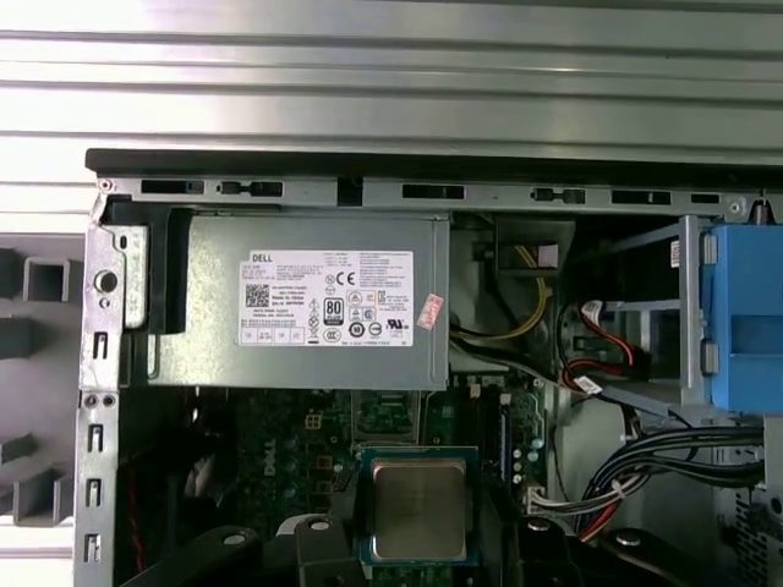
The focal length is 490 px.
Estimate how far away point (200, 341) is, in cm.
21.5
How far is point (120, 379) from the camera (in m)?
0.200
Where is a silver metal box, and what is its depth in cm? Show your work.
Location: (393, 256)
Edge pixels: (187, 298), (443, 301)
Apparent span = √((443 − 187)² + (301 − 298)²) = 256 px
True span ≈ 11.4 cm
Depth = focal length × true span / apparent span = 490 × 11.4 / 256 = 21.8 cm
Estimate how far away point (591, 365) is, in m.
0.313
